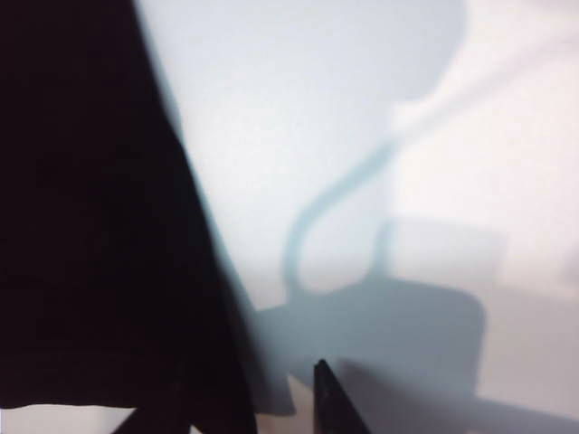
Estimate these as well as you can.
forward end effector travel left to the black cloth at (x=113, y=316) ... 31 mm.
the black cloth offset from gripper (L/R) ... 49 mm left.
